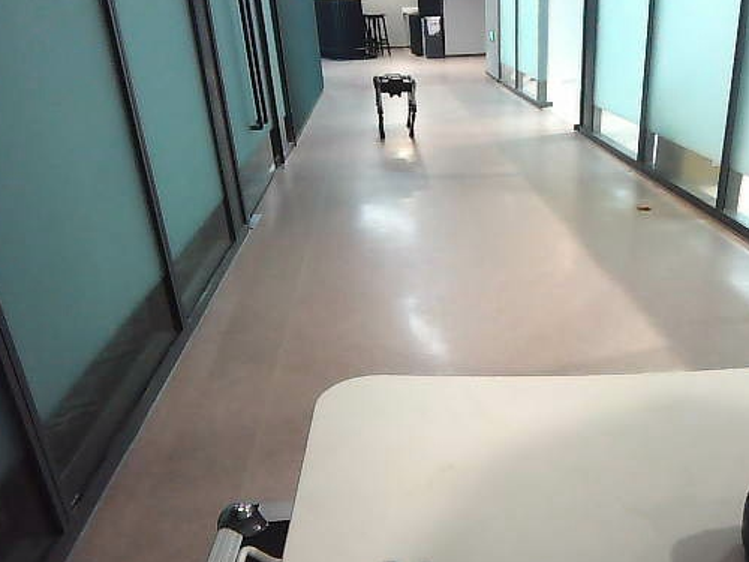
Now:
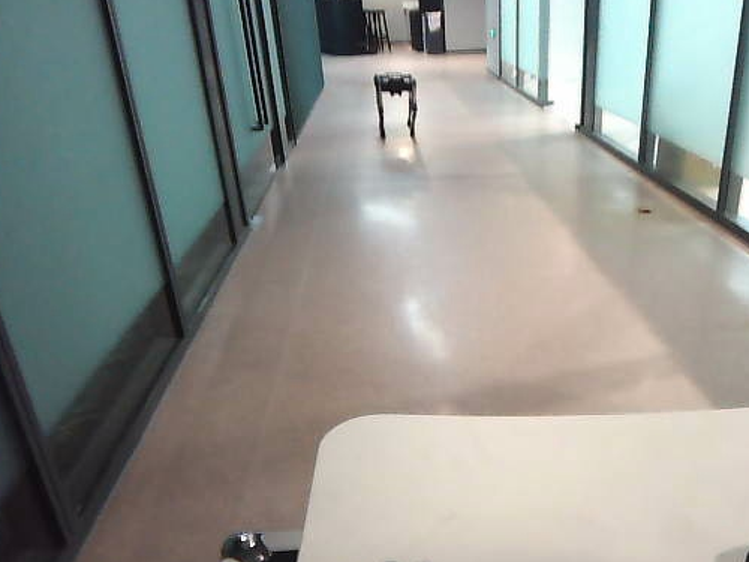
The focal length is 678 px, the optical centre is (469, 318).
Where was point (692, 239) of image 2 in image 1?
[692, 235]
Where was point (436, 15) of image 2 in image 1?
[435, 20]
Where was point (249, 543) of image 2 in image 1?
[246, 513]
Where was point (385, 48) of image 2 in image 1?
[385, 53]
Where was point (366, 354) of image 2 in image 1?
[365, 347]
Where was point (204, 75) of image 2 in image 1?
[204, 72]
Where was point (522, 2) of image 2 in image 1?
[521, 4]
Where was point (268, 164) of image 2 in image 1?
[268, 163]
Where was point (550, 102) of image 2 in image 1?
[549, 103]
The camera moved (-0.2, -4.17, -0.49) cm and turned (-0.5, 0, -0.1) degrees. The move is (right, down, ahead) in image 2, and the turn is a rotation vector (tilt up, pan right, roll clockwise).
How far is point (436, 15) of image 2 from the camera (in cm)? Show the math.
Same point in image 1: (435, 20)
Lens distortion: small
Without the rotation = (435, 20) rotated by (0.5, 0, 0.1) degrees = (435, 13)
Disparity in y = 13 - 15 = -2 px, too small to triangulate
Depth by eye ~ 646.8 cm
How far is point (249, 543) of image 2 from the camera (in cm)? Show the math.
Same point in image 1: (246, 513)
Lens distortion: small
Without the rotation = (246, 513) rotated by (0.5, 0, 0.1) degrees = (246, 506)
Disparity in y = 506 - 543 = -37 px
Pixels from centre = 506 - 318 = 188 px
Depth = (focal length * move down - pixels from centre * move ahead) / disparity = (678 * (-4.17) - 188 * (-0.49)) / (-37) = (-2827.26 - (-92.12)) / (-37) = -2735.14 / (-37) = 73.9 cm
